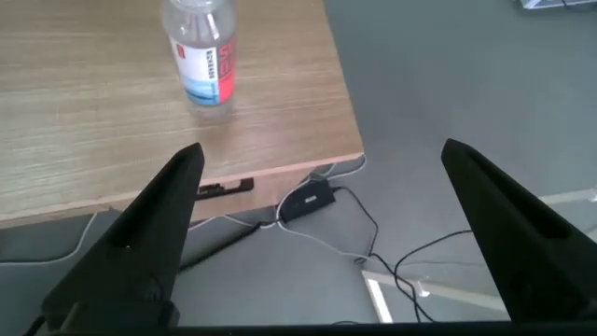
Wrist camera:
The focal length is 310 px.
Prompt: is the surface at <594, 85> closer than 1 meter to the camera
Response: No

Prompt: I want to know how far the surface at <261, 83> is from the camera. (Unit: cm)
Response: Approximately 41.8 centimeters

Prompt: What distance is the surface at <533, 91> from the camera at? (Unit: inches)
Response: Approximately 60.7 inches

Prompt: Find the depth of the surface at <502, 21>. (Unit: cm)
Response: Approximately 161.8 centimeters

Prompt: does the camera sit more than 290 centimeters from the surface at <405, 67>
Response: No

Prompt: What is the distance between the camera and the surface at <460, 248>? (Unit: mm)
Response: Approximately 1249 millimeters

